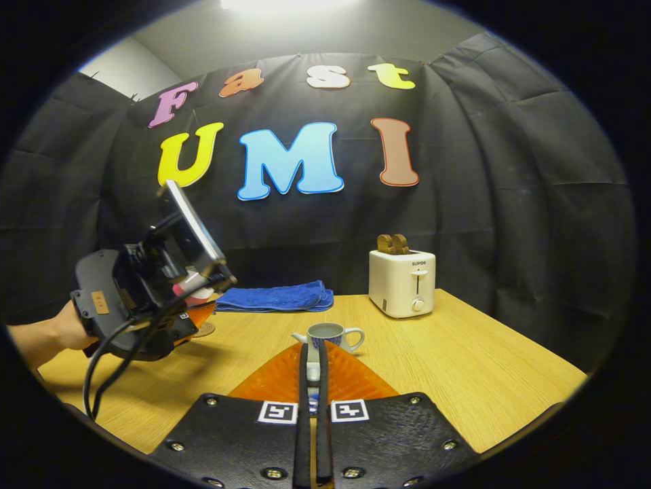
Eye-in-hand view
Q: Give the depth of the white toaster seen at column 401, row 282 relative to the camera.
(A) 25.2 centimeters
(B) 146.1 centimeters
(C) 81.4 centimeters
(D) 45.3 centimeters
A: (D) 45.3 centimeters
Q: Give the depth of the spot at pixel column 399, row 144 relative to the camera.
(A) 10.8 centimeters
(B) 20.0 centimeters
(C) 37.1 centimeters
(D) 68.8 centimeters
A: (D) 68.8 centimeters
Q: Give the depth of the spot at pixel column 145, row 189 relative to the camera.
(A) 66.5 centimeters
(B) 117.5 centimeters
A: (A) 66.5 centimeters
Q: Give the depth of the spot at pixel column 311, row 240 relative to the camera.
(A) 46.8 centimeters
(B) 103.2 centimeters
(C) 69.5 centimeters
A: (C) 69.5 centimeters
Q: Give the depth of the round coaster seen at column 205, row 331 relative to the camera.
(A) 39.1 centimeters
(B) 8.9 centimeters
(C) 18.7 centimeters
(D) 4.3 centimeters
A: (A) 39.1 centimeters
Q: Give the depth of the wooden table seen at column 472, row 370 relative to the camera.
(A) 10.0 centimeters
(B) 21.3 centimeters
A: (B) 21.3 centimeters
